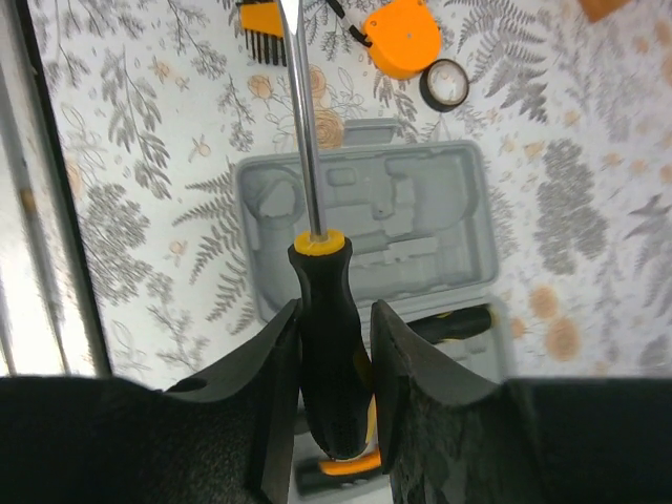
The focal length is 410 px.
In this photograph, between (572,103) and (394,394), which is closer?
(394,394)

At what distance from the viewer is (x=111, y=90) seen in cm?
28.2

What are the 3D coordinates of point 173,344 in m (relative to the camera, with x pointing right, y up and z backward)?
(-0.116, -0.062, -0.286)

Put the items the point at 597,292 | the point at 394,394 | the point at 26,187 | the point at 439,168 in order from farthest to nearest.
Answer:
1. the point at 597,292
2. the point at 439,168
3. the point at 26,187
4. the point at 394,394

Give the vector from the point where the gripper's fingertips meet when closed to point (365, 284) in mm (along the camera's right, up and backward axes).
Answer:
(21, -3, -170)

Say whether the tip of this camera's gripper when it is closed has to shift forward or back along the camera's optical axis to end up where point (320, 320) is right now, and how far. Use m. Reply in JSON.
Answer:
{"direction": "back", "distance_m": 0.033}

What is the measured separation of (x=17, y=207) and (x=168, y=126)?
0.11 m

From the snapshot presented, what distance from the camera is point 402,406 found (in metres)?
0.07

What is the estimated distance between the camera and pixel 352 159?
0.32 meters

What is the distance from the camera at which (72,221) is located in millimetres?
272

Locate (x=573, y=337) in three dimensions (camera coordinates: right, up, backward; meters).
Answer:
(0.221, -0.076, -0.384)

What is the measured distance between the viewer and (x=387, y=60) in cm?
32.4

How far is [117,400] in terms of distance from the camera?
0.03m

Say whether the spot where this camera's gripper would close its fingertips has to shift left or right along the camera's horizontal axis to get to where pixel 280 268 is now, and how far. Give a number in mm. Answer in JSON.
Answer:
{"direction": "left", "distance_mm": 42}

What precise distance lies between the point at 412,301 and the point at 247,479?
10.15 inches

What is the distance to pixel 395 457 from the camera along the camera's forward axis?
3.05 inches

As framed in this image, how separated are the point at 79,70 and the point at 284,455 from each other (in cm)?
30.2

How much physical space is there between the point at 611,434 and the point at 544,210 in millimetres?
393

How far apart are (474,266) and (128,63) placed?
0.30 m

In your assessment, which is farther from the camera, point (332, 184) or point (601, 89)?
point (601, 89)

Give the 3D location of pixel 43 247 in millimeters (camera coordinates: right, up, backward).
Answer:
(-194, 6, -266)

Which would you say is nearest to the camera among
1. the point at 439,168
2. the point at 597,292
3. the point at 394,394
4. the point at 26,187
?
the point at 394,394

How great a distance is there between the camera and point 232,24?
0.31m

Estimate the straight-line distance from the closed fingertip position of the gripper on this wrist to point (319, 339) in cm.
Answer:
3.2

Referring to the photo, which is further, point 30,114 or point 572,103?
point 572,103

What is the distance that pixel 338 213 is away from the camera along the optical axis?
1.006 ft

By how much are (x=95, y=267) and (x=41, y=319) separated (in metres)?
0.05
